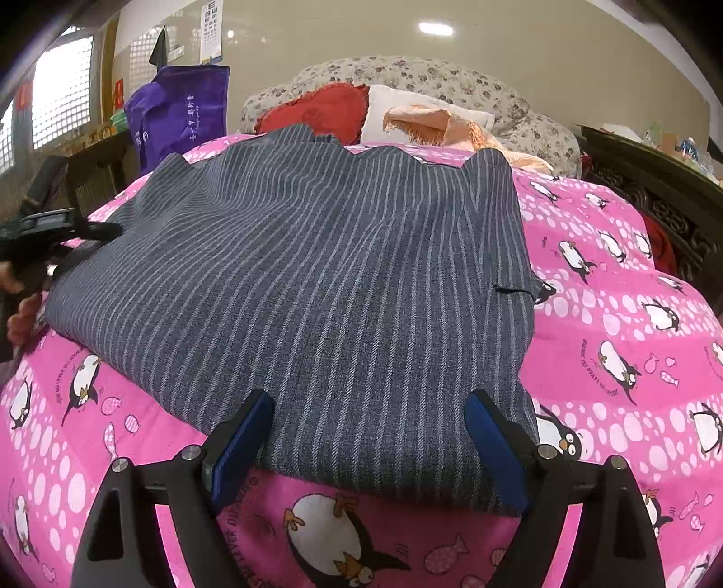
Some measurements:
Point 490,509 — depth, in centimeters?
~8.6cm.

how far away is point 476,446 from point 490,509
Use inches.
~1.2in.

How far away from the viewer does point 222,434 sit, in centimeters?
~7.6cm.

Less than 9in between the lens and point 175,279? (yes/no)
Yes.

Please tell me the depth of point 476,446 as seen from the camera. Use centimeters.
~9.2cm.

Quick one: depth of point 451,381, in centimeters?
~11.5cm.

